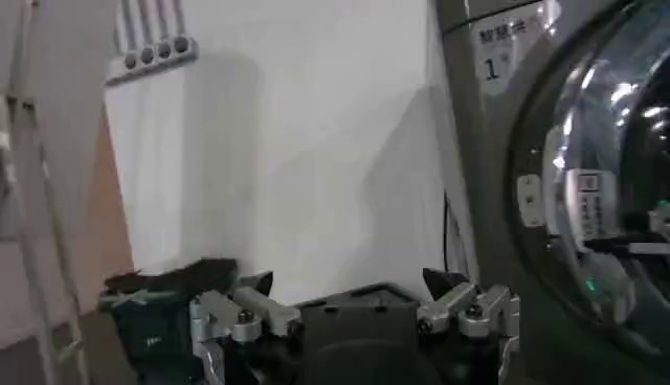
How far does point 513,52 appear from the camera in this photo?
551mm

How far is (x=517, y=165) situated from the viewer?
0.569m

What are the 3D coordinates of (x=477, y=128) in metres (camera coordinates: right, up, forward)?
(0.242, 0.117, 0.587)

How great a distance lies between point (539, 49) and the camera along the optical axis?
538mm

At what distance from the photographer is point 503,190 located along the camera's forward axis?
1.923ft

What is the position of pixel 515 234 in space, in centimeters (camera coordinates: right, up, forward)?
(30.8, -6.5, 58.9)

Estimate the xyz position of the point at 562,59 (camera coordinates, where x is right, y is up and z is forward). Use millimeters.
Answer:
(351, 214, 531)

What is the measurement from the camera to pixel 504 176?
582 mm

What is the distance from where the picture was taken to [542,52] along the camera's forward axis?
1.760 ft

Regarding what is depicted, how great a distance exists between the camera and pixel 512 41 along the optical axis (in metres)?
0.550

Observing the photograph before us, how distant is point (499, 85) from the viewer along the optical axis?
1.844 ft

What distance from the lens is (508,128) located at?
56.7 cm
